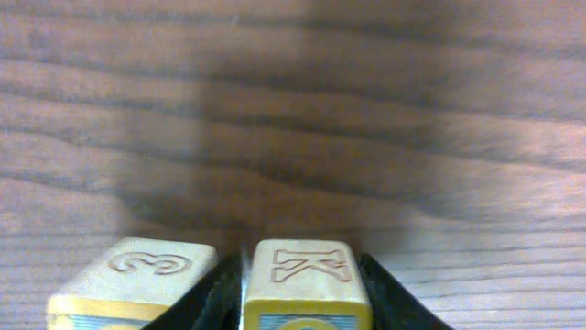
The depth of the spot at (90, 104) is 8.7 centimeters.
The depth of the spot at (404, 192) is 9.3 centimeters.
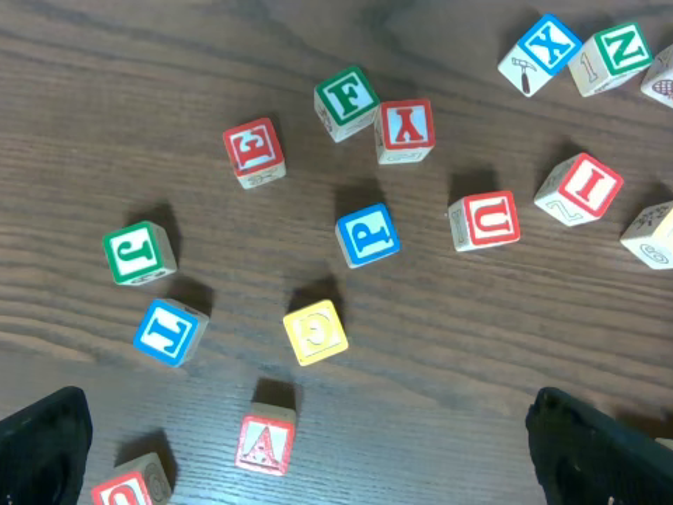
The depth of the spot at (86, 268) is 28.5 centimeters.
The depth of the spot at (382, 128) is 27.7 centimeters.
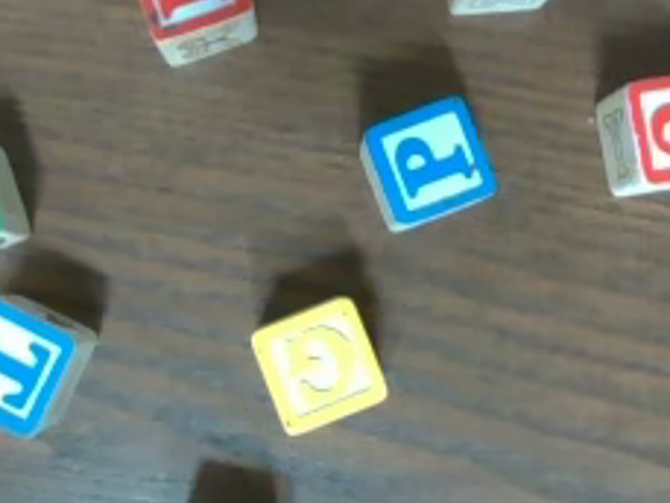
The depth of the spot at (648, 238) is 29.8 centimeters.
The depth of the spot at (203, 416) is 29.2 centimeters.
